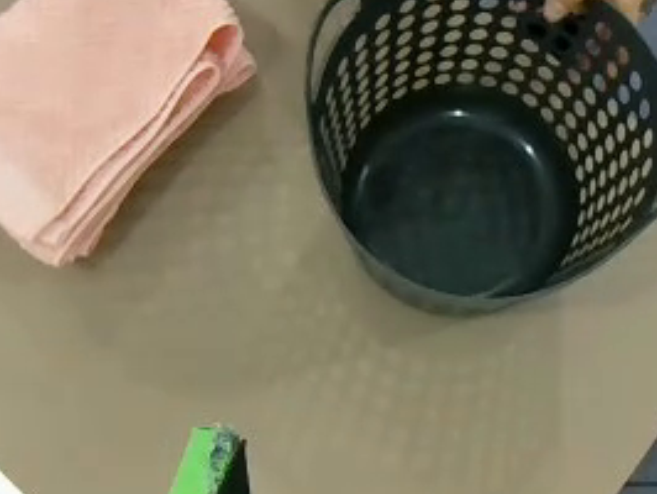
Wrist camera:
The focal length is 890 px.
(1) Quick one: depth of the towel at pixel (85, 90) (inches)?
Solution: 28.1 in
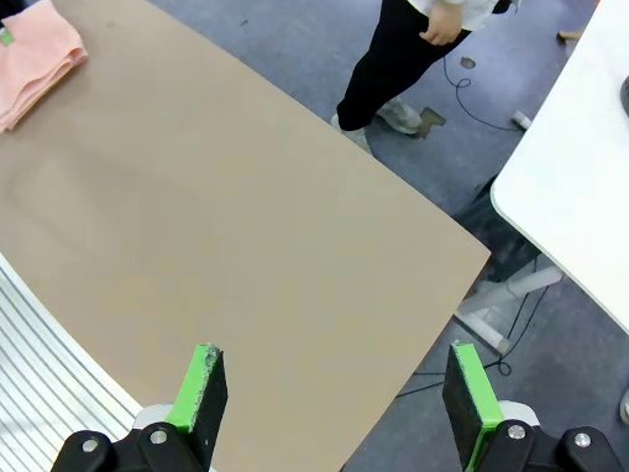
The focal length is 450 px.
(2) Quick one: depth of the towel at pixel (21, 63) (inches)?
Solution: 29.0 in
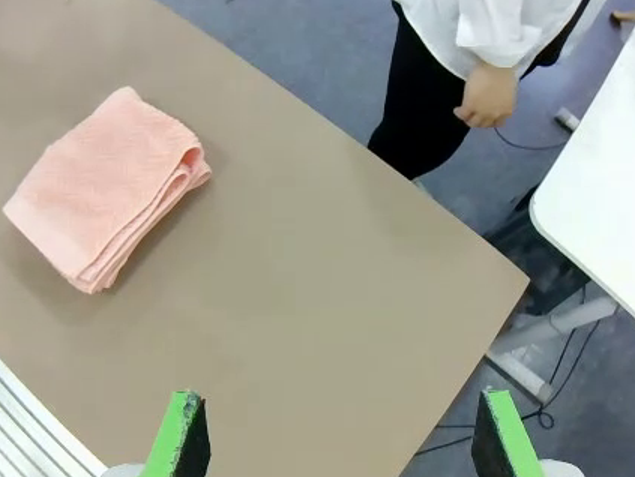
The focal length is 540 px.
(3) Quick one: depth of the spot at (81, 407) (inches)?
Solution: 26.0 in
